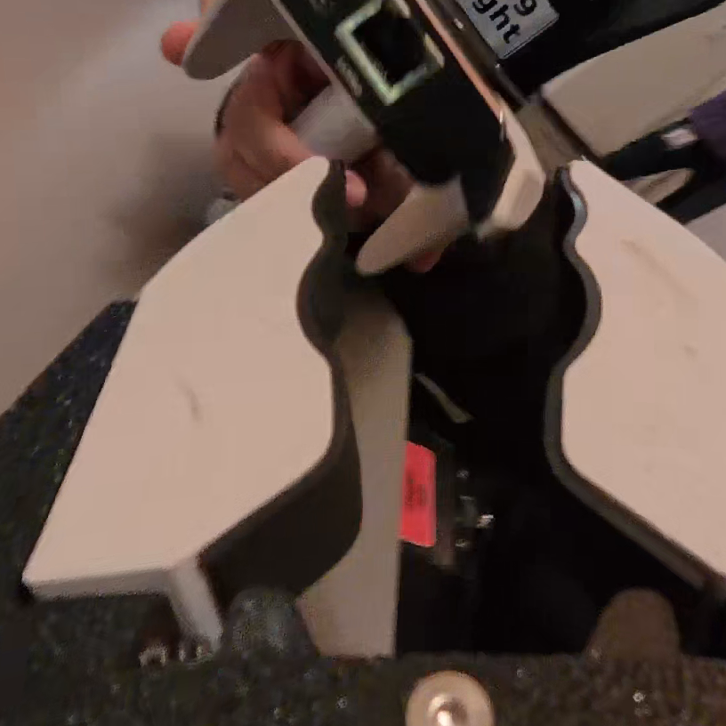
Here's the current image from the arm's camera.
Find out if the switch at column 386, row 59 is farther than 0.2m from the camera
no
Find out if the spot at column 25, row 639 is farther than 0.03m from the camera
yes
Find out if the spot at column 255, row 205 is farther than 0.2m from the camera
no
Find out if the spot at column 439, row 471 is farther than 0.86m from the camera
no
